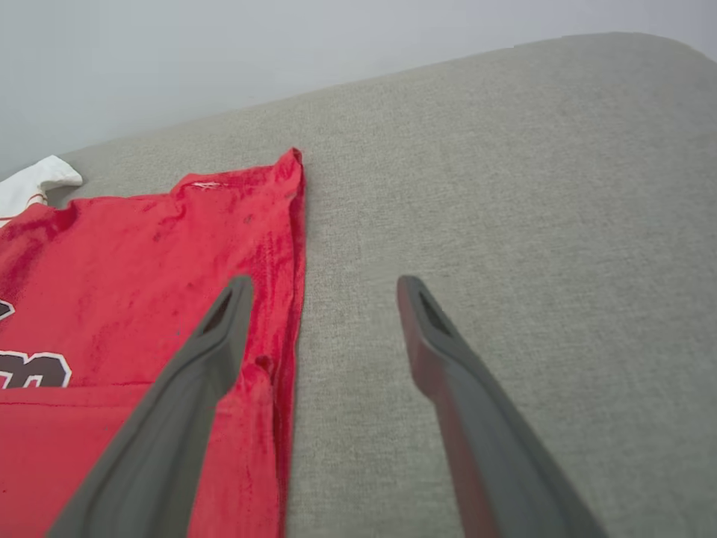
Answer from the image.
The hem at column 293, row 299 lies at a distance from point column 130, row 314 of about 10.7 centimeters.
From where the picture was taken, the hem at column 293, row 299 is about 20.2 centimeters away.
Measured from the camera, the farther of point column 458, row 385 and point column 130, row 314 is point column 130, row 314.
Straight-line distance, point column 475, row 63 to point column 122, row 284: 35.4 centimeters.
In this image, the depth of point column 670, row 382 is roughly 16.3 centimeters.
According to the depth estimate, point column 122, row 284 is 23.1 centimeters from the camera.
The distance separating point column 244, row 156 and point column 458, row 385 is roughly 28.2 centimeters.
